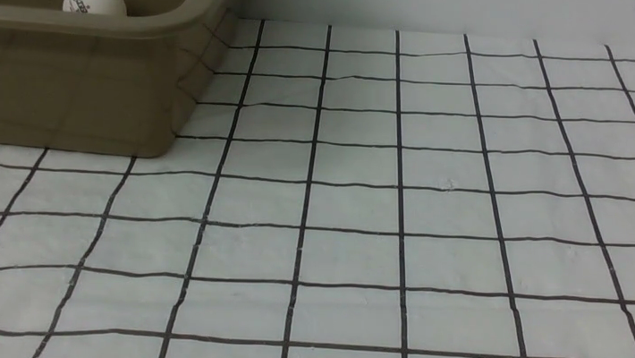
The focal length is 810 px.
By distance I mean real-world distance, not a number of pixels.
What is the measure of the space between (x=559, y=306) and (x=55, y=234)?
0.783 ft

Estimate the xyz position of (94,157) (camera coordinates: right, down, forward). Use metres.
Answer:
(-0.123, -0.012, 0.451)

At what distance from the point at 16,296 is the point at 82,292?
0.092ft

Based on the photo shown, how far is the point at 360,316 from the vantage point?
1.148ft

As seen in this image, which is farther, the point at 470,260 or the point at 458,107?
the point at 458,107

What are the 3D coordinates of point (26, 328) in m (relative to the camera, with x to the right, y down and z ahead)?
(-0.122, 0.063, 0.343)

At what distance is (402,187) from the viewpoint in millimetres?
432

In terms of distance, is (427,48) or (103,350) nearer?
(103,350)

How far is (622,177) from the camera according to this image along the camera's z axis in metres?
0.44

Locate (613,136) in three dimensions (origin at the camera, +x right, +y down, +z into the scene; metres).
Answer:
(0.175, -0.025, 0.477)

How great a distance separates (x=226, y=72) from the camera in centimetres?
53.9

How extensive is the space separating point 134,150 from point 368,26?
0.23m

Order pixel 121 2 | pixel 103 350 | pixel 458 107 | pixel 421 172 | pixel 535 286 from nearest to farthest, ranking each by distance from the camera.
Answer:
pixel 103 350
pixel 535 286
pixel 421 172
pixel 458 107
pixel 121 2

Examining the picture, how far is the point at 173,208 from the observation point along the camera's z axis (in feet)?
1.36

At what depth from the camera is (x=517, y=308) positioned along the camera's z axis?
0.35 m

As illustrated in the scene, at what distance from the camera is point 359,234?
1.306 feet

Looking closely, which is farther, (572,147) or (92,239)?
(572,147)

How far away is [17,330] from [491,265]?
0.21 meters

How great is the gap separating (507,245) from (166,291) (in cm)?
16.3

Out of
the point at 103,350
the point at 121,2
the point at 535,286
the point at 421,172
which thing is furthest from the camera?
the point at 121,2

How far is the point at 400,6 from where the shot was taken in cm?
58.8

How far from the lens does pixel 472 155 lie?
1.505 ft

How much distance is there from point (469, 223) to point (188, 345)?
15.6 cm
